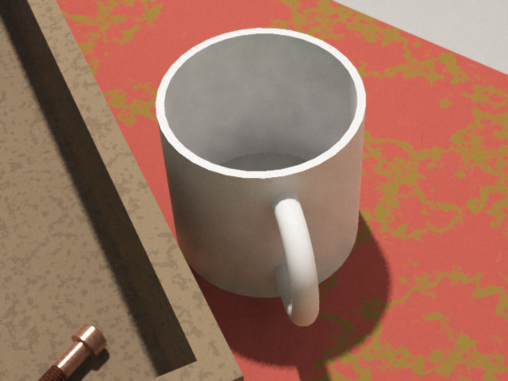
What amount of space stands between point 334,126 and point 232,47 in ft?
0.179

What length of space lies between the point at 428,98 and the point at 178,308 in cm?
20.9

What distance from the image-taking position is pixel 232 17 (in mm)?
528

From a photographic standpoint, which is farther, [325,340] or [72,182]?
[72,182]

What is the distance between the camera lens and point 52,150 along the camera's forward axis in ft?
1.539

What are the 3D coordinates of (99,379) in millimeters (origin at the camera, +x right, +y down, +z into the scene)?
(-59, 73, 392)

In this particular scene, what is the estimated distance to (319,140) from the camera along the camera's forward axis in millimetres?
442

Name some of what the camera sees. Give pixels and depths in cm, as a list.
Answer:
- mug (264,128): 44.9 cm

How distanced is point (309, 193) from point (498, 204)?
11.1 centimetres

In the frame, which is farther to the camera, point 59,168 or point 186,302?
point 59,168

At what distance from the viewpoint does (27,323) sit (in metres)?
0.409

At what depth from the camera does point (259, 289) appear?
41.2 cm

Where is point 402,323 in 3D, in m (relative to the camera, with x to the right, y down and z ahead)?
(0.059, 0.053, 0.406)

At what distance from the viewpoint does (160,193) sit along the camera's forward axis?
454 mm

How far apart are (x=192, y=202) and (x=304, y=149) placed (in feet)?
0.278

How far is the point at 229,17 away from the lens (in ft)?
1.732

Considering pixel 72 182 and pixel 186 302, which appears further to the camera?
pixel 72 182

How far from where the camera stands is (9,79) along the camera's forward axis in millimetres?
500
